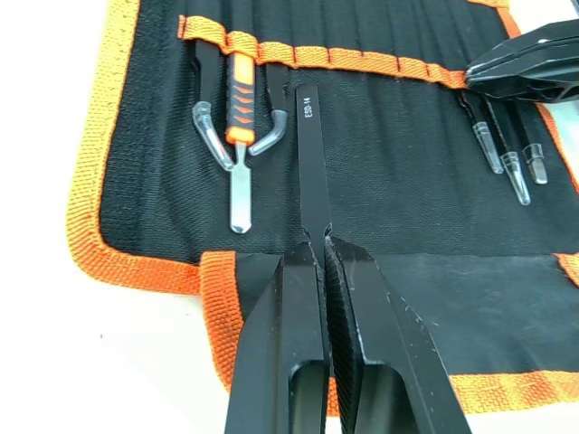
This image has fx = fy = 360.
[request] In terms of distance from the camera, does the spot at (470, 258) exceed the spot at (120, 228)?
[1] No [2] Yes
[reply] 2
[request] The single black tweezer located at (309, 154) — depth?
[1] 25.6 in [2] 5.3 in [3] 11.7 in
[reply] 2
[request] In this picture, how far from the camera is the spot at (175, 147)?
[1] 5.1 in [2] 2.5 in [3] 0.6 in [4] 1.2 in
[reply] 1
[request] In this picture, how far from the camera is the spot at (75, 221)?
[1] 28.3 in [2] 4.5 in [3] 15.4 in [4] 8.3 in
[reply] 2
[request] What is the distance between the camera and the spot at (50, 80)?
[1] 2.6 in [2] 5.3 in
[reply] 2
